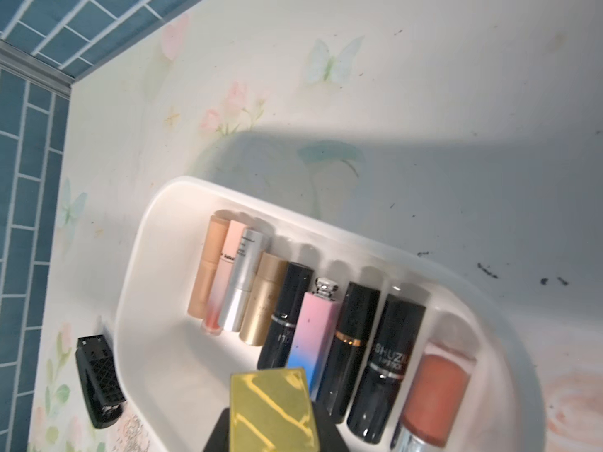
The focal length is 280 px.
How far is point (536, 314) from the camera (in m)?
0.136
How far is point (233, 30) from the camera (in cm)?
28.4
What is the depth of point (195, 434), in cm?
19.9
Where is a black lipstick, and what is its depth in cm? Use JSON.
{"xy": [389, 366], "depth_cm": 15.2}
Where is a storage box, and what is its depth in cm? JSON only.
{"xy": [158, 258], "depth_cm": 23.4}
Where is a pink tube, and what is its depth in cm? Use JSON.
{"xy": [227, 261], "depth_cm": 23.0}
